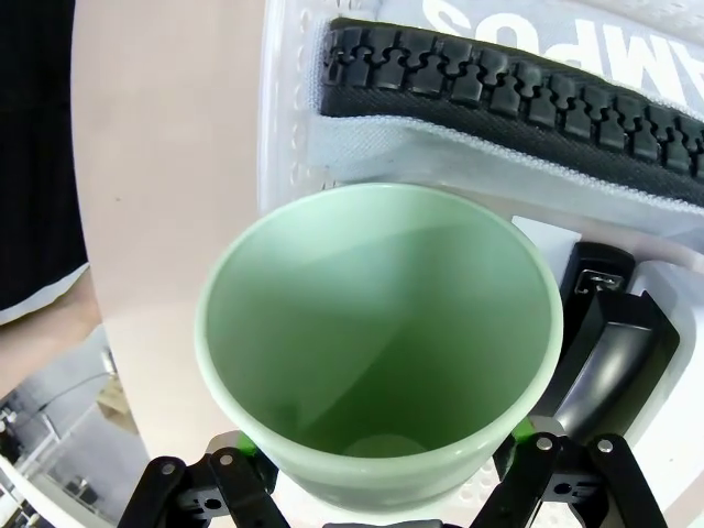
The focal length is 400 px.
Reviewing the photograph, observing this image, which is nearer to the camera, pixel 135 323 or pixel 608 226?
pixel 608 226

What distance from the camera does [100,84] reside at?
0.196 meters

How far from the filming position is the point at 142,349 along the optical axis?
11.28 inches

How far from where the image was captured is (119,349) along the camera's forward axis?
298 mm

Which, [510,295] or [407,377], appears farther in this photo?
[407,377]

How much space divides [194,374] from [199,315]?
22.5 cm

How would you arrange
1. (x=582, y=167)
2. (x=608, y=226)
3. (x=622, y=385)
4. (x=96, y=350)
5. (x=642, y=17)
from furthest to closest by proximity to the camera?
1. (x=96, y=350)
2. (x=608, y=226)
3. (x=622, y=385)
4. (x=642, y=17)
5. (x=582, y=167)

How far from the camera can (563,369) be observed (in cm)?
15.5

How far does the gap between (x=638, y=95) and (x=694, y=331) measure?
9.4 centimetres

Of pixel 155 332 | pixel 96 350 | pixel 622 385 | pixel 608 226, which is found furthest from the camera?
pixel 96 350

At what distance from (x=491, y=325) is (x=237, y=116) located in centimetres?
15.5

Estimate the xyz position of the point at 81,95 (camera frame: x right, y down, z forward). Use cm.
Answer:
(-18.0, -11.6, 20.3)

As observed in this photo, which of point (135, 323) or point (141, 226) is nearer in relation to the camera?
point (141, 226)

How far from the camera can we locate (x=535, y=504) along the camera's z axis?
0.071 metres

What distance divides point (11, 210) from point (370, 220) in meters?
0.285

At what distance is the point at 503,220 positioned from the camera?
9.7 centimetres

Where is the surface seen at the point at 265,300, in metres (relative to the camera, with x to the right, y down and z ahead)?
(-0.025, 0.009, 0.112)

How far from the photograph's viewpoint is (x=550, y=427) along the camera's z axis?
9.9 centimetres

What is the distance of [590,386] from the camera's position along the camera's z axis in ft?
0.464

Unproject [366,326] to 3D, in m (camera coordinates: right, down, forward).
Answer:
(0.005, 0.020, 0.142)

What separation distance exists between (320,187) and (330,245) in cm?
1.9

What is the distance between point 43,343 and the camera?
11.31 inches

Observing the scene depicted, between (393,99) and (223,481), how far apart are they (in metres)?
0.100
